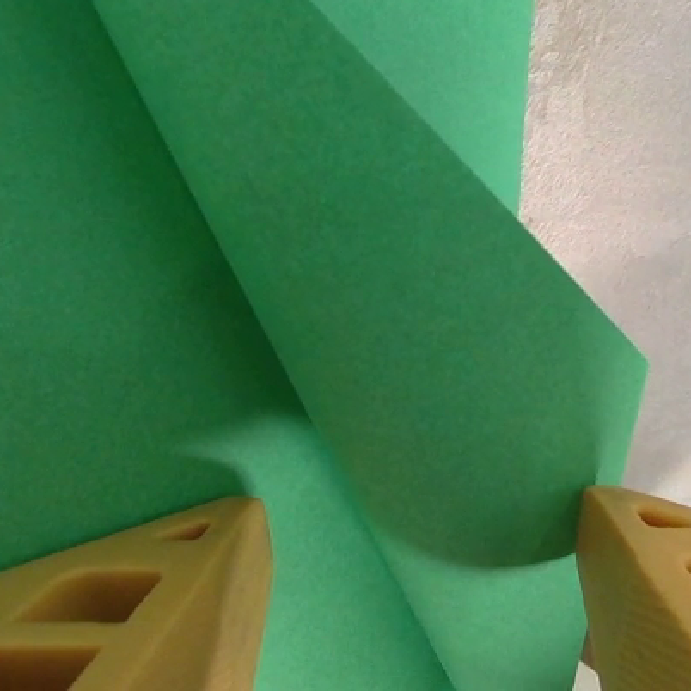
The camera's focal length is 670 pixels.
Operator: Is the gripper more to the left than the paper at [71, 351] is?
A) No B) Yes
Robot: A
